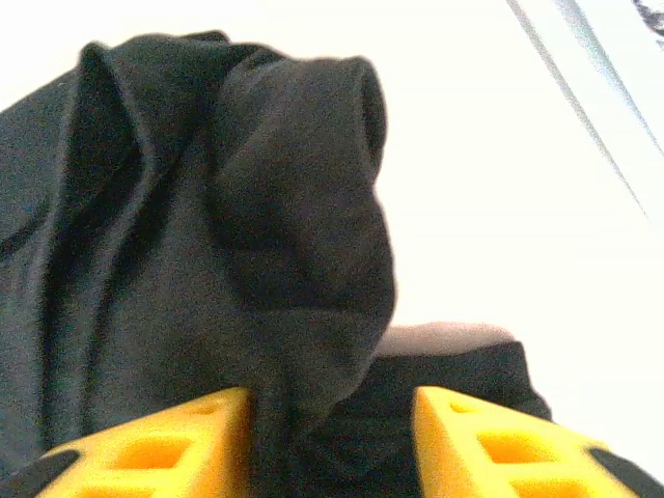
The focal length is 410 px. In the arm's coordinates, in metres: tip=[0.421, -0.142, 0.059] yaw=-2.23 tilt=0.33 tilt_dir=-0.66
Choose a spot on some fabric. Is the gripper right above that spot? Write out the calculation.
Fabric: pixel (194, 246)
Where the gripper would land: (333, 337)
Gap right in the picture ≈ -0.035 m
Gap up in the picture ≈ 0.035 m
Picture right, in the arm's axes = (cos(yaw), sin(yaw)) = (cos(-2.23), sin(-2.23)) = (-0.612, -0.790)
Picture up, in the arm's axes = (-sin(yaw), cos(yaw)) = (0.790, -0.612)
Move = gap right · picture right + gap up · picture up = -0.035 · (-0.612, -0.790) + 0.035 · (0.790, -0.612) = (0.049, 0.006) m
New position = tip + move = (0.421, -0.142) + (0.049, 0.006) = (0.470, -0.136) m
Length of the move = √(0.049² + 0.006²) = 0.049 m
Lined up (within 0.02 m)? 0.049 ≥ 0.02, so no
